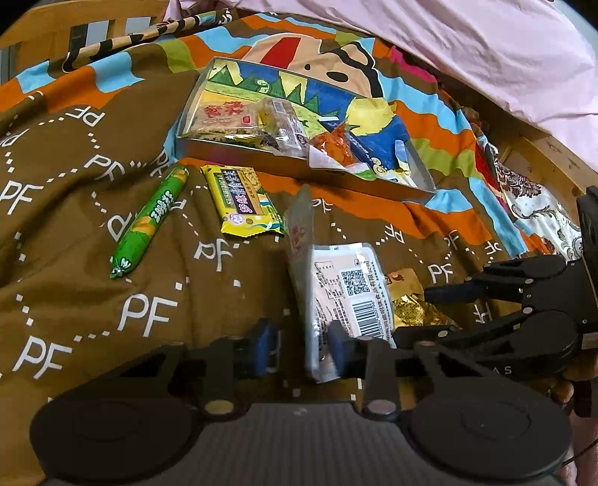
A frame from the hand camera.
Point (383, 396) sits 6.3 centimetres from the camera.
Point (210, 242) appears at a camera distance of 18.2 centimetres.
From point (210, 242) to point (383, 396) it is 15.2 centimetres.
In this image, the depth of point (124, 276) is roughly 14.2 centimetres.
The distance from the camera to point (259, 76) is 39.4 centimetres.
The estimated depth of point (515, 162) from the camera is 62.3 centimetres.
